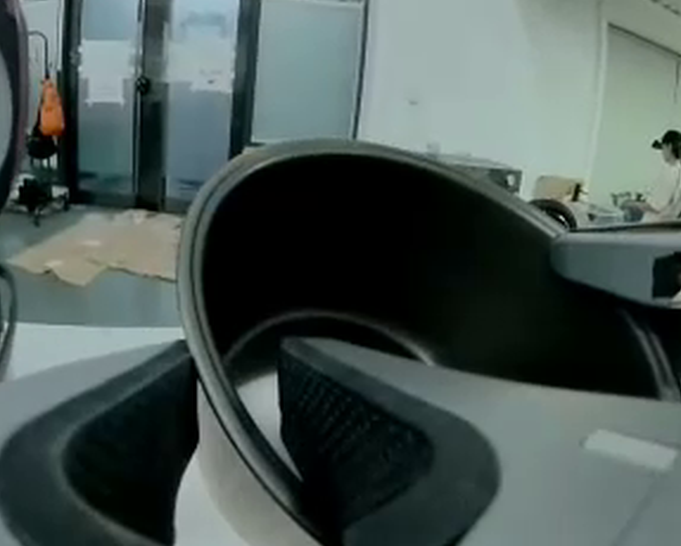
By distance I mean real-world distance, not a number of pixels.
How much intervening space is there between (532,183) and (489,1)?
1.594 m

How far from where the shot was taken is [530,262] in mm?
189

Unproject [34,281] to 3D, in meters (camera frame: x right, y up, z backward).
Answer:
(-1.644, -0.151, -1.546)

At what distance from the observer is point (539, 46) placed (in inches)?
102.48

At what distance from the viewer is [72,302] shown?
1527mm

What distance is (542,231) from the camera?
0.185 m

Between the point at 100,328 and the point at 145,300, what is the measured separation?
1.419 meters

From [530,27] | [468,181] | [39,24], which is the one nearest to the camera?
[468,181]

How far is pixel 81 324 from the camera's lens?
1437mm

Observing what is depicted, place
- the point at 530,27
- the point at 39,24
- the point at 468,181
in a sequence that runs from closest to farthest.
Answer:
the point at 468,181, the point at 39,24, the point at 530,27

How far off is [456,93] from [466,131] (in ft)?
1.037

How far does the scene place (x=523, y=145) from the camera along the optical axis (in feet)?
9.728

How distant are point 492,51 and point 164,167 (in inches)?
113.58

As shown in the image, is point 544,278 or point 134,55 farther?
point 134,55

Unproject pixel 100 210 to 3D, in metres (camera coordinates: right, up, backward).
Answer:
(-1.987, 0.445, -2.530)

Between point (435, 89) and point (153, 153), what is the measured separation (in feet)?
7.737

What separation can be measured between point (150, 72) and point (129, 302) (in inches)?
73.86

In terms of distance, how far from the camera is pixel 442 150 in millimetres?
2817

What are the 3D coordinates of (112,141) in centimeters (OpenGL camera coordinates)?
(-186.1, 103.1, -240.1)

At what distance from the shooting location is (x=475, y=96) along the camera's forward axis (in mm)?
2670

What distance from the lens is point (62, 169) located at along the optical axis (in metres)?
2.366

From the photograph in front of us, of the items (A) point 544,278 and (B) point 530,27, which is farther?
(B) point 530,27

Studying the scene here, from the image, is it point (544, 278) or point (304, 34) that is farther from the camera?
point (304, 34)
